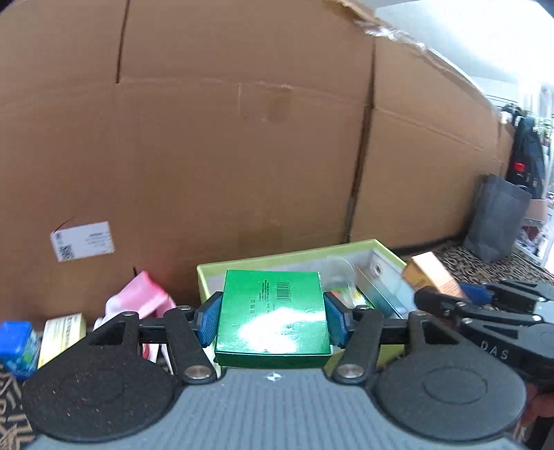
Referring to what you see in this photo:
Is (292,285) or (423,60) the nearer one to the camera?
(292,285)

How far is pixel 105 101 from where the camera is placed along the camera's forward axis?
0.20 meters

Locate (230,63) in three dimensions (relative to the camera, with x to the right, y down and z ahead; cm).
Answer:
(-4.7, -18.8, 23.7)

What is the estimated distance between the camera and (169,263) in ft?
1.01

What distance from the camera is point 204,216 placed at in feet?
1.00

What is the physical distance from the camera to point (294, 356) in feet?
0.34

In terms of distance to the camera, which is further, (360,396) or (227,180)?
(227,180)

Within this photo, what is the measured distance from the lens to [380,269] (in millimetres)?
391

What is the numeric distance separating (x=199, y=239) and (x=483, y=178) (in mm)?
846

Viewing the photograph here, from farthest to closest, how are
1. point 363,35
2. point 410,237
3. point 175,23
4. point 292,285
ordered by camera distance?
point 410,237
point 363,35
point 175,23
point 292,285

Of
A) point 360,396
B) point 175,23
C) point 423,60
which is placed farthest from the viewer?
point 423,60

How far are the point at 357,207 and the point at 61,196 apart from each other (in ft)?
1.40

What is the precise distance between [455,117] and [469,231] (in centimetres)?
36.2

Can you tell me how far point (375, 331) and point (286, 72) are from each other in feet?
0.97

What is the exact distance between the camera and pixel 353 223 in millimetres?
425

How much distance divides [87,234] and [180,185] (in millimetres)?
129

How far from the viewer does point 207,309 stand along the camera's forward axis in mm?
115

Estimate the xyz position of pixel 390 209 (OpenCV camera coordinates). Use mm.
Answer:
(223, -46, 454)

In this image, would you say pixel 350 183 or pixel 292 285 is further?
pixel 350 183

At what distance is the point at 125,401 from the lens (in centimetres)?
4.3

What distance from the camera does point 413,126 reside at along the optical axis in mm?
390

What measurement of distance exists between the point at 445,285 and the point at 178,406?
0.21 metres

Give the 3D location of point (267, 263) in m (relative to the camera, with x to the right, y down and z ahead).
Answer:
(-0.007, 0.039, 0.335)
